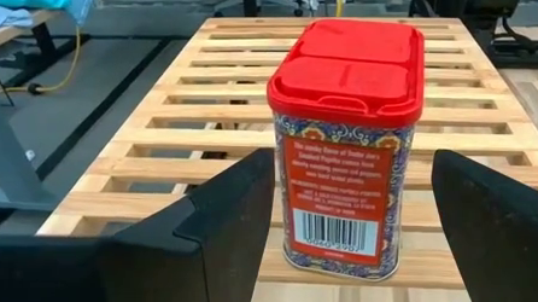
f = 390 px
Operator: How far is the red smoked paprika tin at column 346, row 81 from my fingertips? Don't use digits.
Robot: three centimetres
